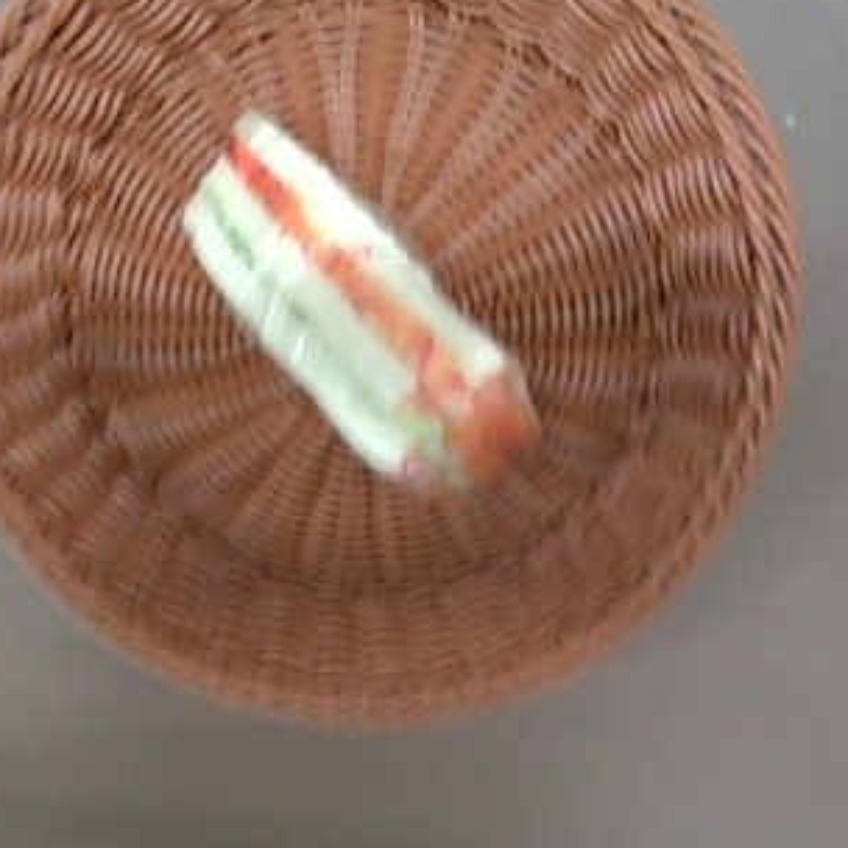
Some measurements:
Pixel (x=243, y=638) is 4 centimetres above the table.
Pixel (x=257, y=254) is 6 centimetres above the table.
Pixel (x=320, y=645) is 4 centimetres above the table.
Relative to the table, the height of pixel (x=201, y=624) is 4 centimetres.
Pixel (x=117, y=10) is 4 centimetres above the table.
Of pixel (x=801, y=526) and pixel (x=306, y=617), pixel (x=306, y=617) is higher.
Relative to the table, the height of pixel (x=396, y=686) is 5 centimetres.
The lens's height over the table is 42 centimetres.
